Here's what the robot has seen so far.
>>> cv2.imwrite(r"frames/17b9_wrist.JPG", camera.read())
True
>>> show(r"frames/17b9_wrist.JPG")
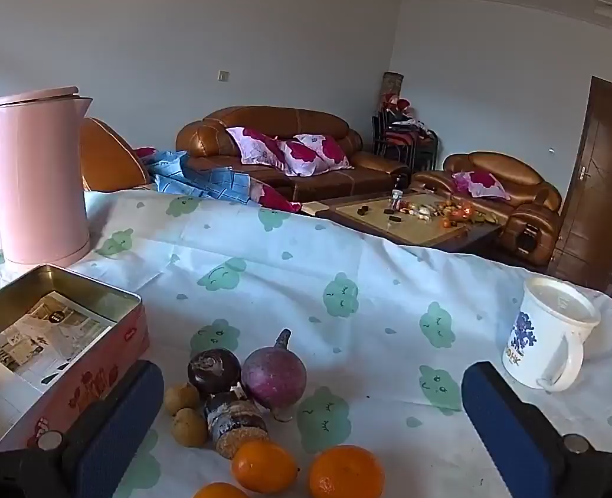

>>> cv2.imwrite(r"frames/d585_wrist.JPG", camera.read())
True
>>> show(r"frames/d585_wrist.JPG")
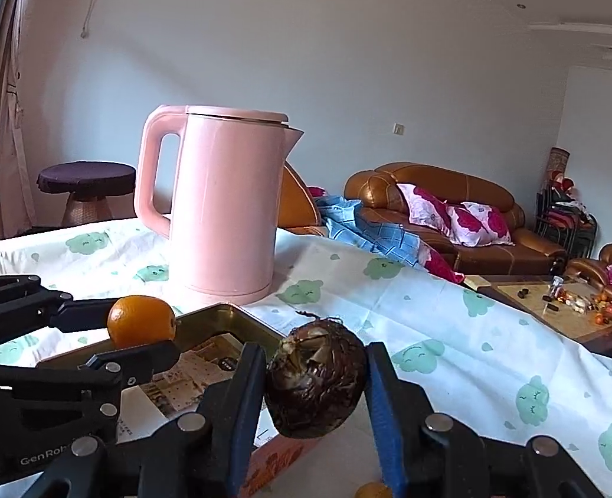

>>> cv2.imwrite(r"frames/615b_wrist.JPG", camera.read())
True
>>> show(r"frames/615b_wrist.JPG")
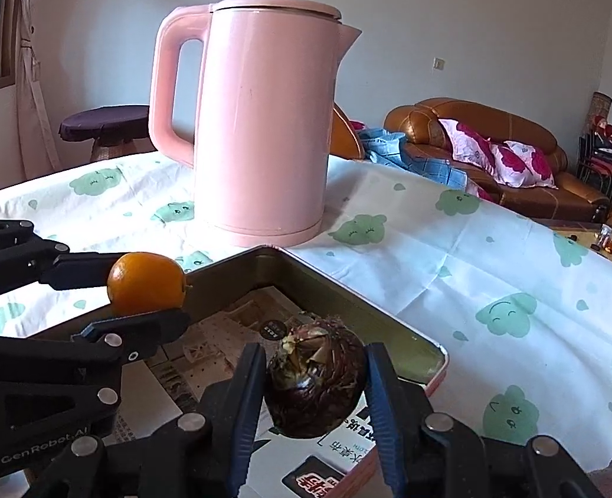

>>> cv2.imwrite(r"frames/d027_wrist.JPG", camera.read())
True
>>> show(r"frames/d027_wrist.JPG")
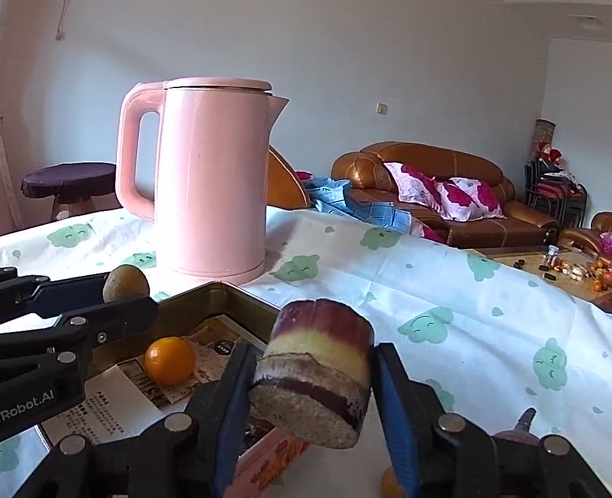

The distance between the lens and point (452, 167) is 297 cm.
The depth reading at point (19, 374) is 9 cm.
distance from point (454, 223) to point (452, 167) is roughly 84 cm
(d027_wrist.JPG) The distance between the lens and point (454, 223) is 238 cm.
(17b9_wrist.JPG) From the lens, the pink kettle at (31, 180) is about 34 cm away.
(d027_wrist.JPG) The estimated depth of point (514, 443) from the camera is 7 cm.
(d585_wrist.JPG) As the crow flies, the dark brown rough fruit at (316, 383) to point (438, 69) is 338 cm.
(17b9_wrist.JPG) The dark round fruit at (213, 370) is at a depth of 26 cm.
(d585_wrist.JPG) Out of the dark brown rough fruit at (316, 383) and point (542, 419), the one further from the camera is point (542, 419).
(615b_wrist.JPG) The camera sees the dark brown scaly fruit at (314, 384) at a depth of 10 cm.
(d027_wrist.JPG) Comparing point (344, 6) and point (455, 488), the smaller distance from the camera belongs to point (455, 488).
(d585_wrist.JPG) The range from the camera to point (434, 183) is 284 cm.
